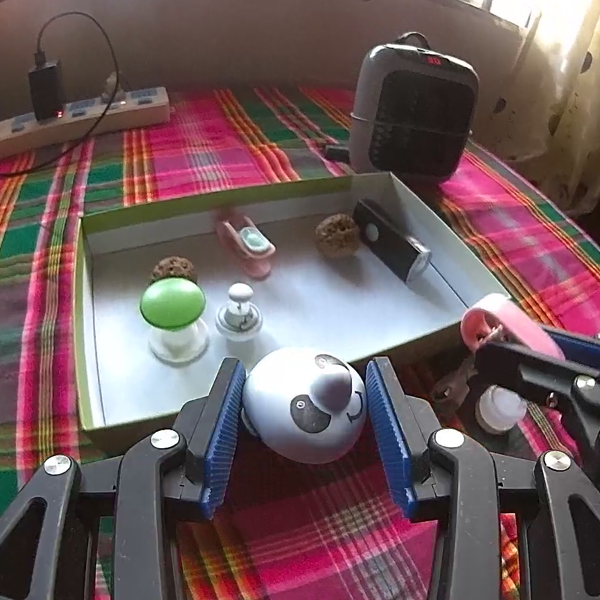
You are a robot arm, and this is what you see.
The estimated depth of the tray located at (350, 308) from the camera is 231 millimeters.
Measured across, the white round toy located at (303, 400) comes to 38 millimeters.
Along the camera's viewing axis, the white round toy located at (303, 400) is 104 millimeters out.
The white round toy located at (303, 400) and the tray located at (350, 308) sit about 131 millimeters from each other.
